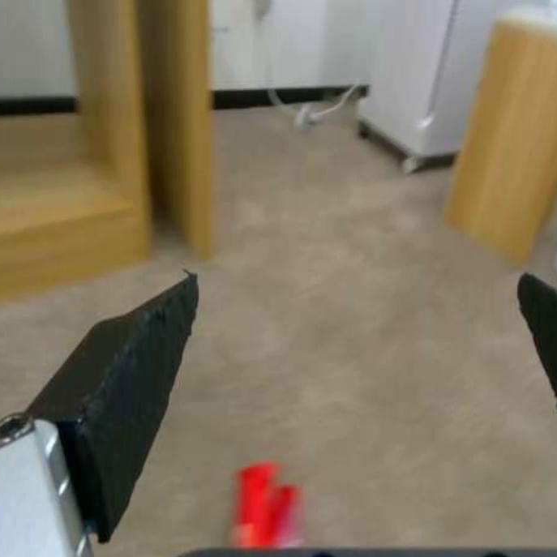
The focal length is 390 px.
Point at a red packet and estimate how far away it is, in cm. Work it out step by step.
Pixel: (267, 514)
Opposite edges: (237, 504), (297, 506)
Apparent size = √((297 - 237)² + (506 - 504)²) = 60 px
Real size ≈ 6.9 cm
Depth = focal length · real size / apparent size = 390 · 6.9 / 60 = 44.9 cm
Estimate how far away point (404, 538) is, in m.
0.477
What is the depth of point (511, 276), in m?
0.949
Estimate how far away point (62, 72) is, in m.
1.018
